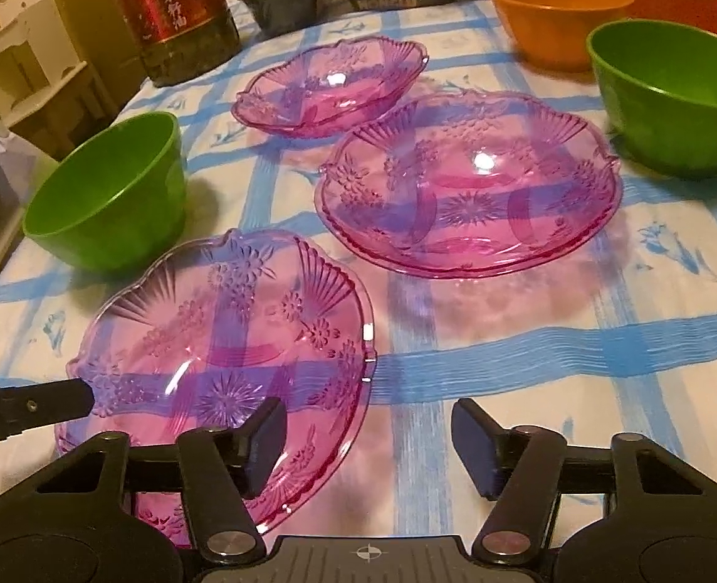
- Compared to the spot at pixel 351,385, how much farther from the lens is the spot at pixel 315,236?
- 10.1 cm
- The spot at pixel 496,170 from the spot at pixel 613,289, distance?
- 12.3 cm
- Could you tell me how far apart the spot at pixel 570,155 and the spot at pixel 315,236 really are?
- 17.6 cm
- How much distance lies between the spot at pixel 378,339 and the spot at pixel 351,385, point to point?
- 5.0 cm
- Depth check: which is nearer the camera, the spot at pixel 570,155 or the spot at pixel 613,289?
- The spot at pixel 613,289
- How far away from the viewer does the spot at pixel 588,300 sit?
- 22.8 cm
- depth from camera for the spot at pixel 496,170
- 30.8 cm
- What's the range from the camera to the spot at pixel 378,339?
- 24.6 cm
